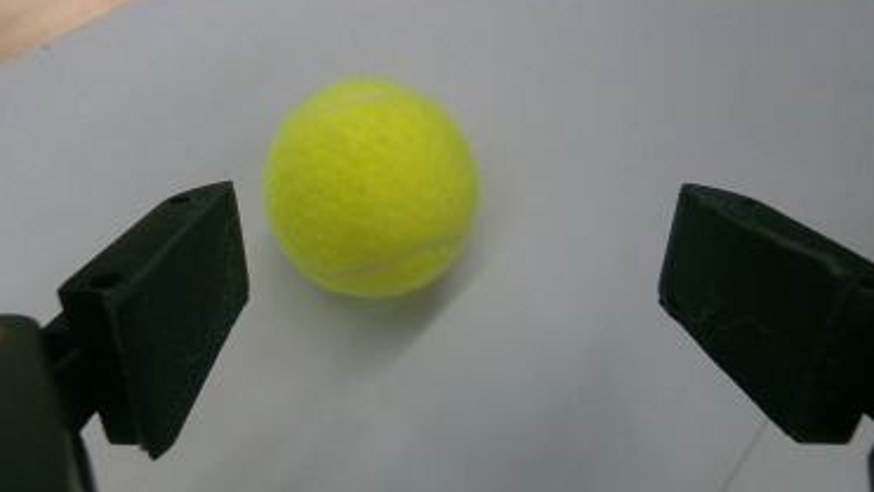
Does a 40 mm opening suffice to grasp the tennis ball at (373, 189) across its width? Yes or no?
No
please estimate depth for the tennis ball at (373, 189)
Roughly 13.1 cm
